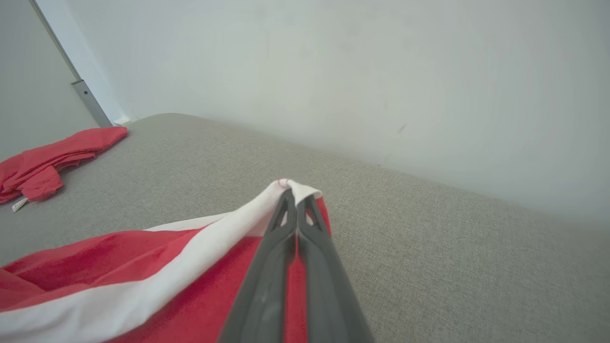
| Distance (the spot at pixel (466, 113), the spot at pixel (442, 327)) (millimetres) | 315 |
| the spot at pixel (536, 169) camera depth (millimetres) | 332 |
| the spot at pixel (442, 327) depth (from camera) (millimetres) | 160 |
| distance camera to the spot at pixel (419, 206) (millimetres) | 256 |
| real distance the spot at pixel (545, 135) to the spot at pixel (419, 206) (millimetres) | 228 |
| measured depth of the spot at pixel (466, 113) (millimetres) | 344 |
